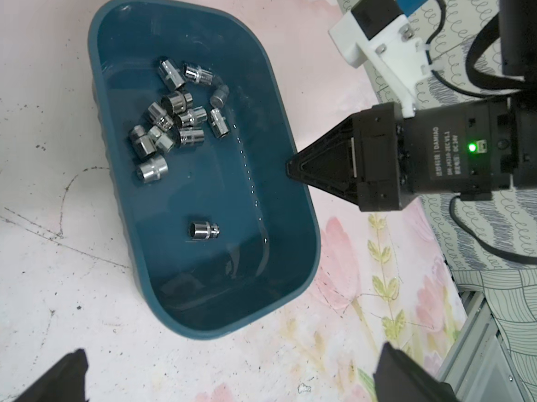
Sharing only one half of the picture, right or left, which half would mostly show the chrome socket at pixel (x=143, y=143)?

left

Measuring the gap starting at the gripper and ending at the chrome socket at pixel (x=143, y=143), which direction would the ruler point, from the camera's view, left or right?

left

